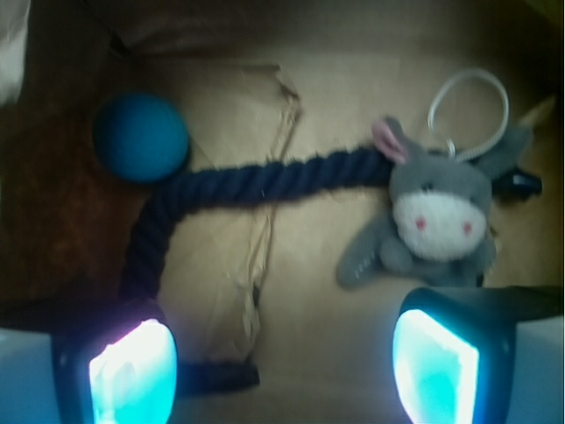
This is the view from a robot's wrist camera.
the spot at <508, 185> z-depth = 11.3cm
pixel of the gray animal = <433, 221>
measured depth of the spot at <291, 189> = 13.1cm
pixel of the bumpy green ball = can't see any bumpy green ball
